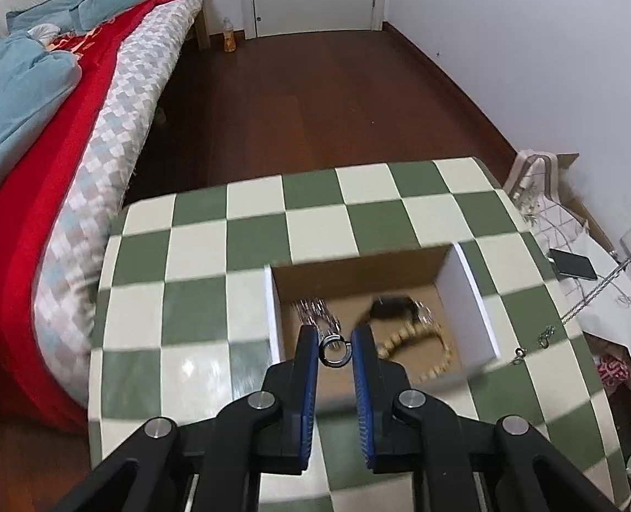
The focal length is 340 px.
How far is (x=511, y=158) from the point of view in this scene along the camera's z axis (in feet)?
3.588

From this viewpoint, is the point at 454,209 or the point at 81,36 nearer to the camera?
the point at 454,209

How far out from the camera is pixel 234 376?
0.996 ft

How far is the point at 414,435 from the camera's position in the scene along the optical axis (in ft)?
0.229

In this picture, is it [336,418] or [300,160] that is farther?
[300,160]

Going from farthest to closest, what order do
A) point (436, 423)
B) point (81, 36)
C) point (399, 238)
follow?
point (81, 36), point (399, 238), point (436, 423)

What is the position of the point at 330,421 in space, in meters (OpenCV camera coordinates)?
(0.012, 0.150, 0.279)

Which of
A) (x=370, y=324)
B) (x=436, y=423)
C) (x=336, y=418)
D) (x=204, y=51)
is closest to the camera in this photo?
(x=436, y=423)

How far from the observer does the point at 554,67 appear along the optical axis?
733 millimetres

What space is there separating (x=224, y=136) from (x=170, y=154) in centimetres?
22.4

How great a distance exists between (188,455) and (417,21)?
2071mm

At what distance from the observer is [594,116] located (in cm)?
64.7

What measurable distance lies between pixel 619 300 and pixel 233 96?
1639 millimetres

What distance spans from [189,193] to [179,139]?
3.150ft

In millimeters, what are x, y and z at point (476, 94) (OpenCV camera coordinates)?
(691, -699, 1217)

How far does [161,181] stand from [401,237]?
99.0 centimetres

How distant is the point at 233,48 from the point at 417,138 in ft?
4.385

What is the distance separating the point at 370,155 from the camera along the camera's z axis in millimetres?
1152

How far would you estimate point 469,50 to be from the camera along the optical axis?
115.8 centimetres

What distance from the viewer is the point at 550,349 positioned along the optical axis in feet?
0.993

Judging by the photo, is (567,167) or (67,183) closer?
(67,183)

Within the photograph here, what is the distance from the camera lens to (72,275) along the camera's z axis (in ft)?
1.197

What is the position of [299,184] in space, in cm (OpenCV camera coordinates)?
(-2.2, -9.6, 44.4)
